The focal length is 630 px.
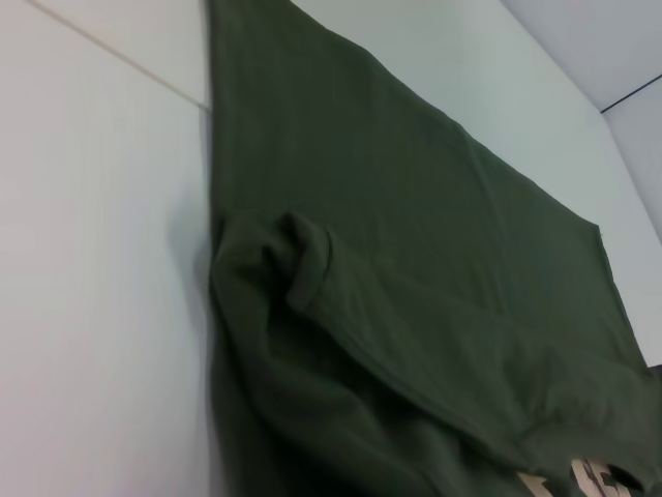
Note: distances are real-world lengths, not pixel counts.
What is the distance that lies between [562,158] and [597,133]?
28.6cm

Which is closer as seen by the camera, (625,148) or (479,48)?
(479,48)

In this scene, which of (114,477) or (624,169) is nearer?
(114,477)

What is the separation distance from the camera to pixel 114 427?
0.200 meters

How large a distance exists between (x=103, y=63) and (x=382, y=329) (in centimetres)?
17.8

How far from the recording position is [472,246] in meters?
0.448

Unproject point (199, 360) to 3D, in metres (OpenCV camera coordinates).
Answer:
(-0.046, 0.040, 0.235)

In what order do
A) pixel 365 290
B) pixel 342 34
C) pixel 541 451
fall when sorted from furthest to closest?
pixel 342 34
pixel 541 451
pixel 365 290

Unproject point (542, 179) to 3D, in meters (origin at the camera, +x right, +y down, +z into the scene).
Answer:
(0.229, -0.076, 0.663)

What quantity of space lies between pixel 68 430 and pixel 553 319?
0.395 metres

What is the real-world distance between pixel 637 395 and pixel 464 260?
0.232 meters

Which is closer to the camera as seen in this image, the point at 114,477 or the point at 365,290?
the point at 114,477

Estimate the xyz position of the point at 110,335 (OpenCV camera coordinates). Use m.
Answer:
(-0.072, 0.028, 0.214)

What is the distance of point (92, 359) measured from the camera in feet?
0.674

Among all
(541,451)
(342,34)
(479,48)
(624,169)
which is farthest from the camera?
(624,169)

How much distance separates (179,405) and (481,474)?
174 millimetres

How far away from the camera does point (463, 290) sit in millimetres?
408

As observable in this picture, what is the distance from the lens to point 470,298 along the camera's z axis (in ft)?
1.340

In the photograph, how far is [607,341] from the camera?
0.554 metres

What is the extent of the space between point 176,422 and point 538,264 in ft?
1.261

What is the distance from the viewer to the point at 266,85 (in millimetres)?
351

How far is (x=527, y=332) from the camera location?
0.445 metres

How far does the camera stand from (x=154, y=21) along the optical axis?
1.026ft
